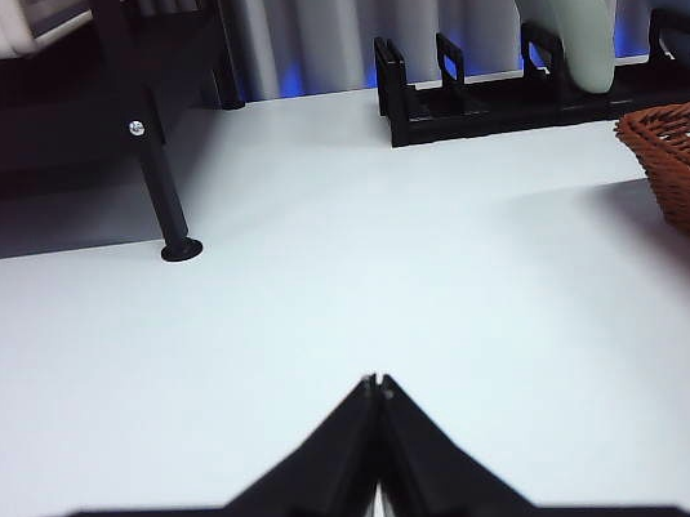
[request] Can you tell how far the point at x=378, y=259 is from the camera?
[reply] Approx. 387 mm.
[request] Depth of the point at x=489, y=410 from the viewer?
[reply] Approx. 261 mm.
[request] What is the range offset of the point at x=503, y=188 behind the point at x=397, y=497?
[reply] Approx. 365 mm.
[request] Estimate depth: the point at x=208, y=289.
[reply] Approx. 376 mm.
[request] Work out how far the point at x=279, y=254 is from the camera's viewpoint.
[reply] Approx. 406 mm.
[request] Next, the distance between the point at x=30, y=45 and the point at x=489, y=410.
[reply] Approx. 334 mm.
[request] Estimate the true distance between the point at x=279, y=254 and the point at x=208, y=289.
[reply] Approx. 55 mm.
